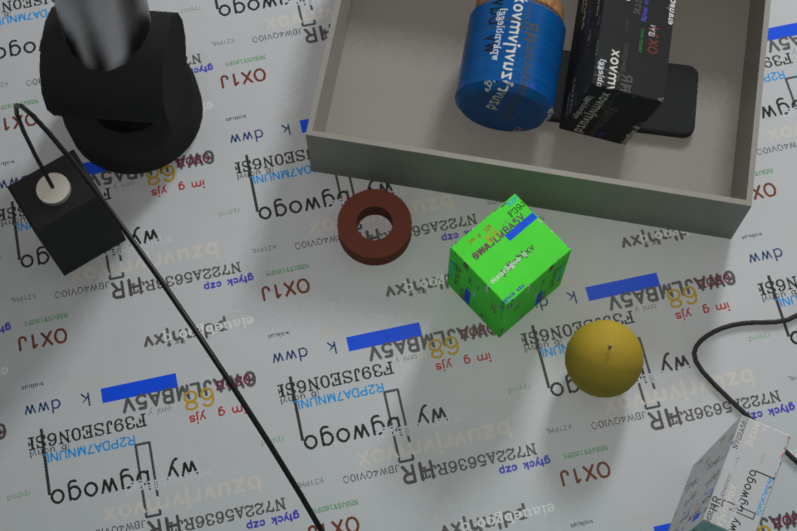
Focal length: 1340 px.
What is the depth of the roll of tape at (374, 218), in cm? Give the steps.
Actual size ≈ 6.9 cm
Edge pixels: (374, 189), (374, 265)
Size in pixels = 265 - 189 = 76 px
Depth = focal length × actual size / size in pixels = 1340 × 6.9 / 76 = 121.7 cm
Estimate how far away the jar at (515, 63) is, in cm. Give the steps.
Actual size ≈ 8.5 cm
Edge pixels: (463, 55), (559, 70)
Size in pixels = √((559 - 463)² + (70 - 55)²) = 97 px
Depth = focal length × actual size / size in pixels = 1340 × 8.5 / 97 = 117.4 cm
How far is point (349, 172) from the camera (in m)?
1.199
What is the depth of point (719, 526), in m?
0.925
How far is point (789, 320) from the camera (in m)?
1.157
